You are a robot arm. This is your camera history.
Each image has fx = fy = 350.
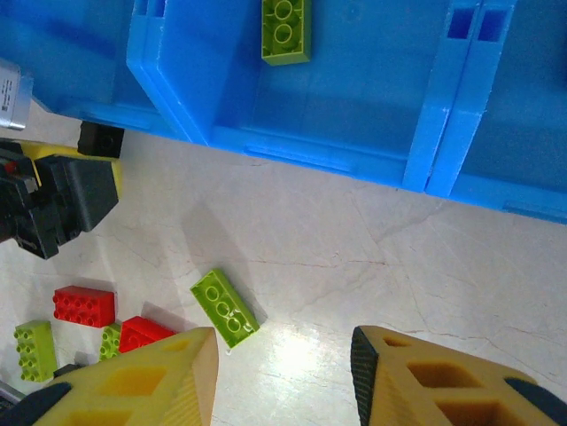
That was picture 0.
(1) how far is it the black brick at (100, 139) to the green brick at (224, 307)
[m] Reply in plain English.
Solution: ~0.186 meters
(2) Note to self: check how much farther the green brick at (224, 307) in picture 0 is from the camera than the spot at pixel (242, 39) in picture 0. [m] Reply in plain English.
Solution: About 0.060 meters further away.
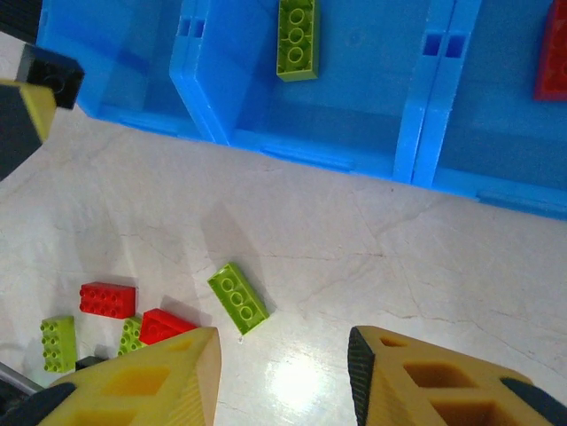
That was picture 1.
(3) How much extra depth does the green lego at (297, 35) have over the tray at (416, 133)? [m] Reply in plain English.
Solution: The green lego at (297, 35) is 0.107 meters farther back.
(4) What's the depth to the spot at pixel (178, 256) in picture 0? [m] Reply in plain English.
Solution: Roughly 0.324 meters from the viewpoint.
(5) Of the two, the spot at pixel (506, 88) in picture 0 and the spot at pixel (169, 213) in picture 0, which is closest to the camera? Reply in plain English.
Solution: The spot at pixel (506, 88) in picture 0, it seems.
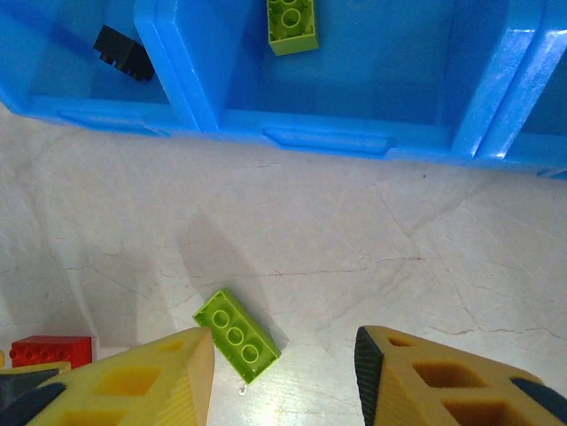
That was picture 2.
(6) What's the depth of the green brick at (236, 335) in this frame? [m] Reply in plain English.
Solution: It's 0.252 meters away.
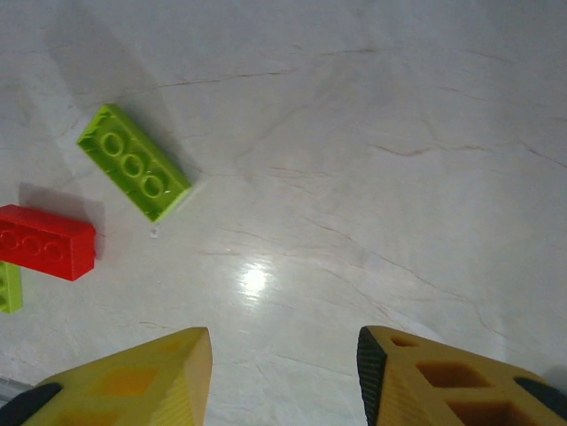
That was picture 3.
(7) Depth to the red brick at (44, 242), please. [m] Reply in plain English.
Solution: Depth: 0.213 meters.
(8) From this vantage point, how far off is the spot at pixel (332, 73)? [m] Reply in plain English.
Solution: Approximately 0.170 meters.
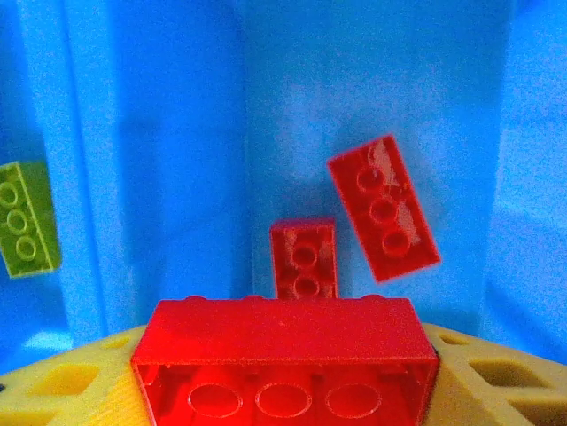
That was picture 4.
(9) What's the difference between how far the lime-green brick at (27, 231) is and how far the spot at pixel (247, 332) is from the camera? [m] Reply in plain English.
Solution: Looks like 0.122 meters.
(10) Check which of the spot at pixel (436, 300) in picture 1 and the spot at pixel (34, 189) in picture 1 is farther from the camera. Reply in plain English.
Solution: The spot at pixel (34, 189) in picture 1 sits farther back.
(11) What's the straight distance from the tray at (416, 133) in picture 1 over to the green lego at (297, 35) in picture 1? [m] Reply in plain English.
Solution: My estimate is 0.163 meters.
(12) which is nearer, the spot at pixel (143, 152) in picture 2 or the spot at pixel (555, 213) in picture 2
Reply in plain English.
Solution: The spot at pixel (555, 213) in picture 2, it seems.
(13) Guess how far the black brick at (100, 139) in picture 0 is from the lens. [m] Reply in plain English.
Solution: The black brick at (100, 139) in picture 0 sits about 0.310 meters away.
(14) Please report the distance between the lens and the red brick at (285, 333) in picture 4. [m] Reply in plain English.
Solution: Approximately 0.078 meters.
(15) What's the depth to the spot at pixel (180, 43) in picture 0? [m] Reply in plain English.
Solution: Depth: 0.190 meters.
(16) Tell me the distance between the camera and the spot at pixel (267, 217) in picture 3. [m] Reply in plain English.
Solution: Around 0.200 meters.
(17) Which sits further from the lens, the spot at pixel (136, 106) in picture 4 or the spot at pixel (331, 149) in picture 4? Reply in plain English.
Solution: My answer is the spot at pixel (331, 149) in picture 4.
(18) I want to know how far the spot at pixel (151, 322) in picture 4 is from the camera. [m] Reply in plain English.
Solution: Estimated at 0.081 meters.
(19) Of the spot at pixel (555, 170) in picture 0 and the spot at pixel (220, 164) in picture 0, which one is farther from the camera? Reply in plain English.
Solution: I think the spot at pixel (220, 164) in picture 0.
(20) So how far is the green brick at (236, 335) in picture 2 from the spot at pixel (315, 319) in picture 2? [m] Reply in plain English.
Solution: 0.058 meters or so.
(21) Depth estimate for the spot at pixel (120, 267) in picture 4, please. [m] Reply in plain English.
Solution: Maybe 0.092 meters.
